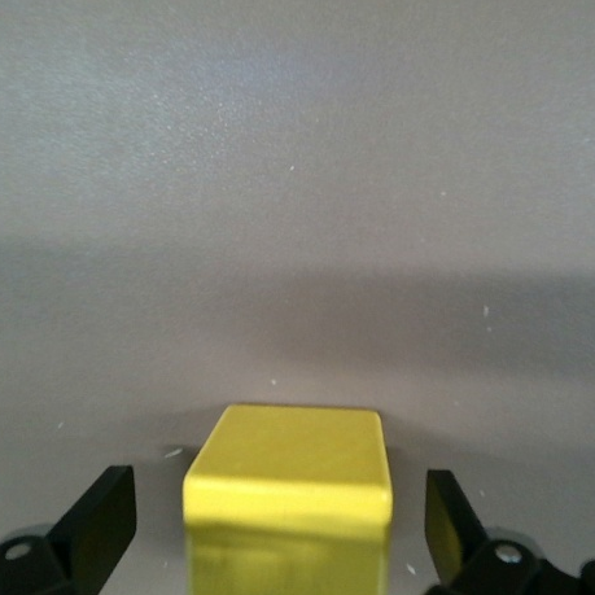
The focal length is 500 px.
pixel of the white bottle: Can't see any white bottle.
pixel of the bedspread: Not visible.
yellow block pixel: (289,464)
